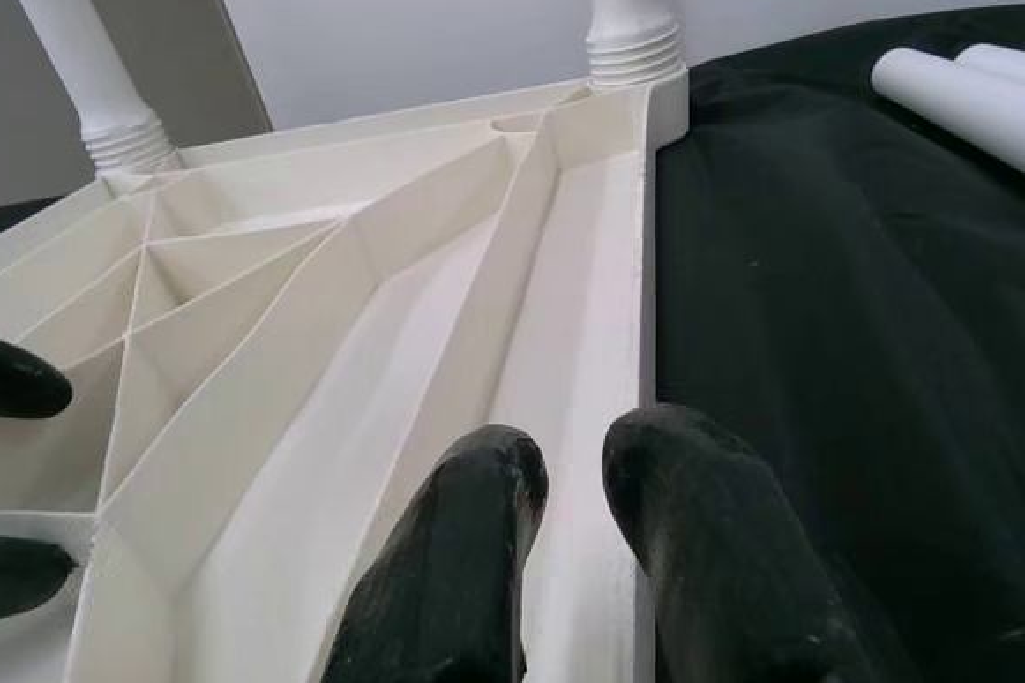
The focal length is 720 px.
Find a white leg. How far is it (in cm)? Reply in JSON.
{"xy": [122, 133], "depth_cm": 45.5}
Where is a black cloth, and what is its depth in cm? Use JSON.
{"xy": [872, 295], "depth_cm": 23.8}
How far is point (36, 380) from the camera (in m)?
0.213
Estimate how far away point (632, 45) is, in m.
0.392
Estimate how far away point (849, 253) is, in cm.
26.2
